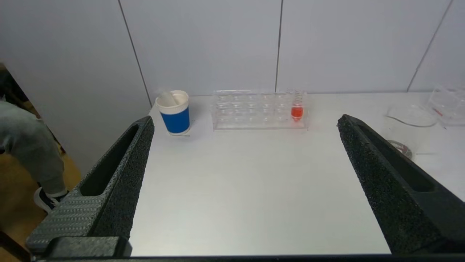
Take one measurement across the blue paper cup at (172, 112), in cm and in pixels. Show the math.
True span: about 6.6 cm
Edges: (160, 113), (188, 112)
Span in the image = sqrt((188 - 160)^2 + (113 - 112)^2) = 28 px
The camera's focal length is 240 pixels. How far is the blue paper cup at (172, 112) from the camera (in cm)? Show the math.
Depth = focal length * true span / span in the image = 240 * 6.6 / 28 = 56.6 cm
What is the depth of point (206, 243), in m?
0.39
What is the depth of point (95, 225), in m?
0.07
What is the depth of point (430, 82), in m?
0.68
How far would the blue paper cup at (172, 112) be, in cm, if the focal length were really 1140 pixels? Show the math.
Depth = focal length * true span / span in the image = 1140 * 6.6 / 28 = 268.7 cm
